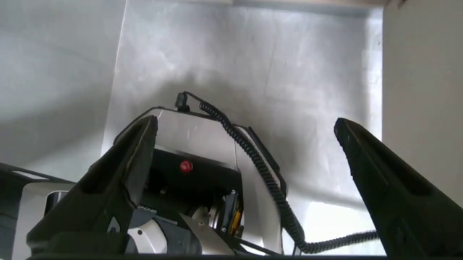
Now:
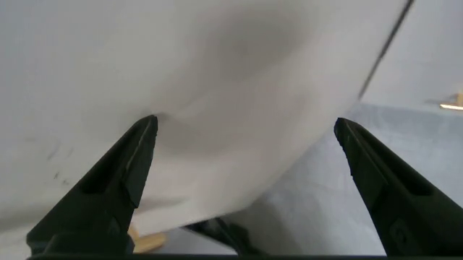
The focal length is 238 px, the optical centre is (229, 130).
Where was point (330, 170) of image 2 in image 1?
[342, 72]
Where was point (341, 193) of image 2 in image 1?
[353, 93]
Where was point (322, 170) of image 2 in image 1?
[335, 73]
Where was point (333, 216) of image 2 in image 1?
[346, 115]
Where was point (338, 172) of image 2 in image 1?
[351, 74]
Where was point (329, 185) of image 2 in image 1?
[342, 87]
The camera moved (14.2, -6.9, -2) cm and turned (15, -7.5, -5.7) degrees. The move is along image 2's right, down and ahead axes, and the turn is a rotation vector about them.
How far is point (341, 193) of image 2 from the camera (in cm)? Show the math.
Match in image 1: (353, 93)
Lens distortion: small
With the camera's turn undone = (353, 93) rotated by (-15, 7.5, 5.7) degrees = (396, 170)
Parallax in x = 396 - 341 = 55 px
Pixels from centre = 396 - 229 = 167 px
Depth = (focal length × move right - pixels from centre × move ahead) / parallax = (238 × 14.2 - 167 × (-2)) / 55 = (3379.6 - (-334)) / 55 = 3713.6 / 55 = 67.5 cm
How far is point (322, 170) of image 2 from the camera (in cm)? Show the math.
Match in image 1: (335, 73)
Lens distortion: small
With the camera's turn undone = (335, 73) rotated by (-15, 7.5, 5.7) degrees = (374, 147)
Parallax in x = 374 - 322 = 52 px
Pixels from centre = 374 - 229 = 145 px
Depth = (focal length × move right - pixels from centre × move ahead) / parallax = (238 × 14.2 - 145 × (-2)) / 52 = (3379.6 - (-290)) / 52 = 3669.6 / 52 = 70.6 cm
